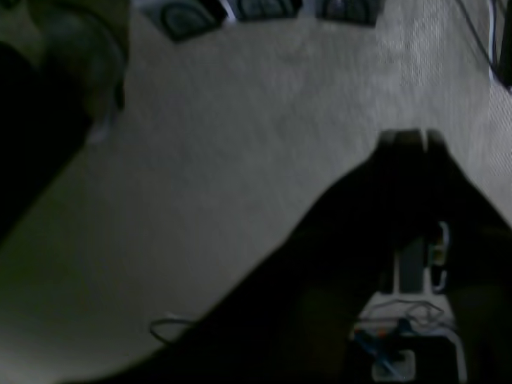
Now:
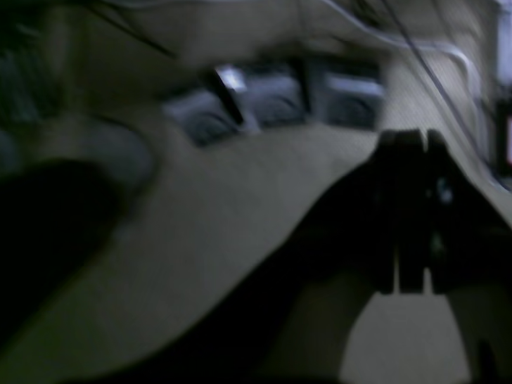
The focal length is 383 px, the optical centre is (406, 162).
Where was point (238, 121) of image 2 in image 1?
[217, 14]
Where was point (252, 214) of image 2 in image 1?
[247, 111]
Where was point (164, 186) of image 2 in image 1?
[150, 81]
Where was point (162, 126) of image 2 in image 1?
[132, 18]
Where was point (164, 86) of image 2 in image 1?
out of view
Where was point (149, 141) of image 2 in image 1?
[122, 34]
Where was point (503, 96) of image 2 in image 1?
out of view
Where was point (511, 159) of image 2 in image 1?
out of view
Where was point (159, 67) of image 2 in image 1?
out of view
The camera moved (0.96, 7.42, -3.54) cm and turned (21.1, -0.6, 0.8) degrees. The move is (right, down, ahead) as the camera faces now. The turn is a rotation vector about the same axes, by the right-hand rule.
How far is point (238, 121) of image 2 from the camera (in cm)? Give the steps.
Same point in image 1: (217, 14)
Lens distortion: small
Corrected for the turn = (217, 14) rotated by (-21.1, 0.6, -0.8) degrees = (233, 165)
Shift in y = 165 - 121 = 44 px
Pixels from centre = 165 - 162 = 3 px
Depth = (focal length * move down - pixels from centre * move ahead) / shift = (383 * 7.42 - 3 * (-3.54)) / 44 = (2841.86 - (-10.62)) / 44 = 2852.48 / 44 = 64.8 cm
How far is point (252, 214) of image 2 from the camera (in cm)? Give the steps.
Same point in image 1: (247, 111)
Lens distortion: small
Corrected for the turn = (247, 111) rotated by (-21.1, 0.6, -0.8) degrees = (249, 256)
Shift in y = 256 - 214 = 42 px
Pixels from centre = 256 - 162 = 94 px
Depth = (focal length * move down - pixels from centre * move ahead) / shift = (383 * 7.42 - 94 * (-3.54)) / 42 = (2841.86 - (-332.76)) / 42 = 3174.62 / 42 = 75.6 cm
